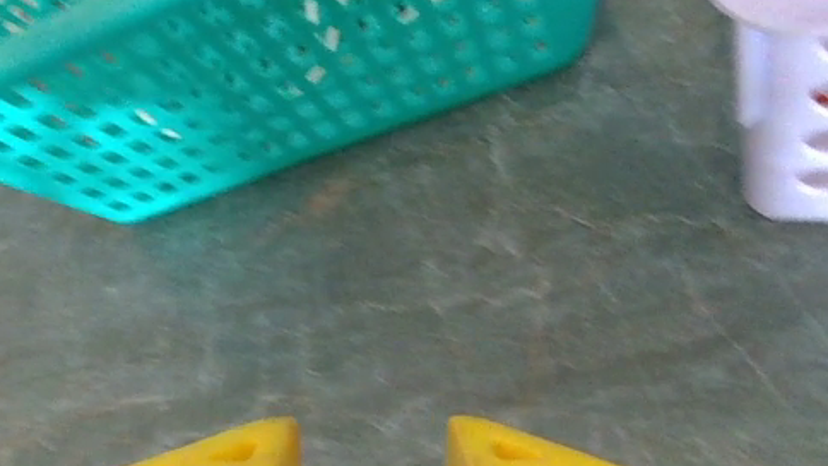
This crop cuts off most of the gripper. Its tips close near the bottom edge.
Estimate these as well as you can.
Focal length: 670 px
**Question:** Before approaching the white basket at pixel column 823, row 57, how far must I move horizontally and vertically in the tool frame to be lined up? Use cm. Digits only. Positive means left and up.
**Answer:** -8, 4

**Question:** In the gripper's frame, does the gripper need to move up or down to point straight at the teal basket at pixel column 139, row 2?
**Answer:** up

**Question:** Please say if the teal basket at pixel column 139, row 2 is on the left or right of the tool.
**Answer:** left

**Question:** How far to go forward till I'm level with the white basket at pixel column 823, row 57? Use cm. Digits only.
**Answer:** 4

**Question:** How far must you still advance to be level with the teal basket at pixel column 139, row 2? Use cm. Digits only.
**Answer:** 8

